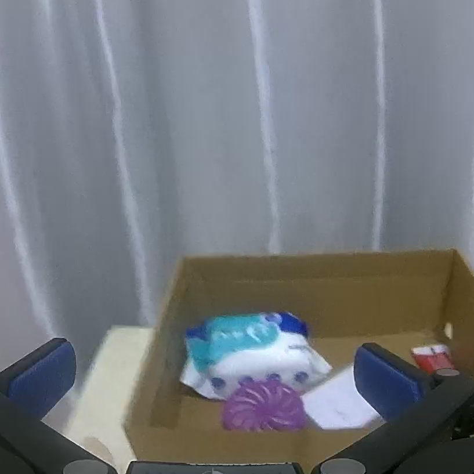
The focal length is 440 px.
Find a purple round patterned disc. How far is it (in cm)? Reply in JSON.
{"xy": [262, 406], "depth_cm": 33.7}
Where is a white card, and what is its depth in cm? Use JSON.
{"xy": [335, 400], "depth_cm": 34.8}
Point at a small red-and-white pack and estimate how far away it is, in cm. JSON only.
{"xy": [433, 357], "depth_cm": 40.3}
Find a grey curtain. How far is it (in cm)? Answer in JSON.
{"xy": [214, 64], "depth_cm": 46.1}
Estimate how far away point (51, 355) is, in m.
0.115
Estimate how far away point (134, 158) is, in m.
0.577
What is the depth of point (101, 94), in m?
0.544
